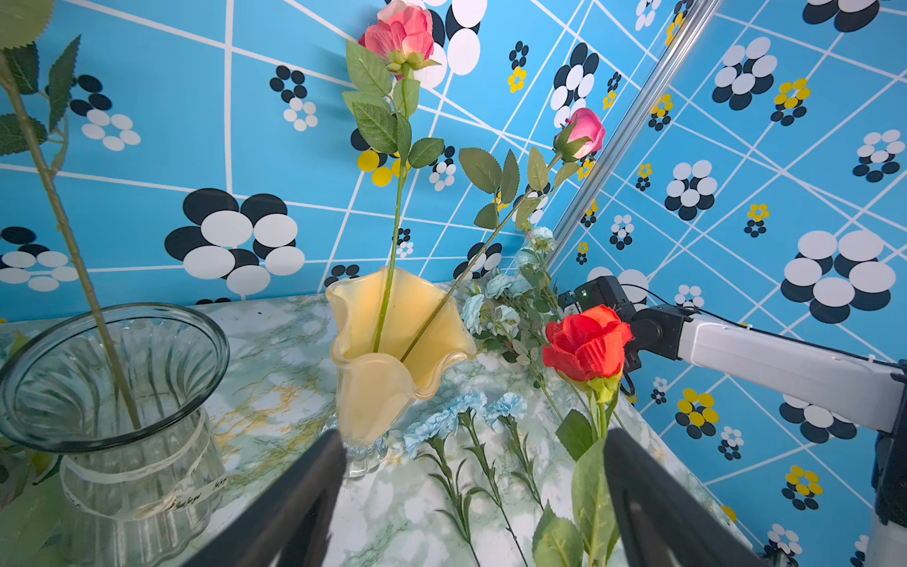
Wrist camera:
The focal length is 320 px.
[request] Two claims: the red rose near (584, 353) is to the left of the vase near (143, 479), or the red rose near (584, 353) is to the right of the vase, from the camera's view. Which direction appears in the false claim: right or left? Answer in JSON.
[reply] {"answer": "left"}
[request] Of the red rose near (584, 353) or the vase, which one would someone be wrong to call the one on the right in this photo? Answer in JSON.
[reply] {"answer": "the vase"}
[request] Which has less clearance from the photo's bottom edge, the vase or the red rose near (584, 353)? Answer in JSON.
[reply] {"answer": "the vase"}
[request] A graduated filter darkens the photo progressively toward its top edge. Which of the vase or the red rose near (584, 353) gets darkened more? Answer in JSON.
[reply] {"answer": "the red rose"}
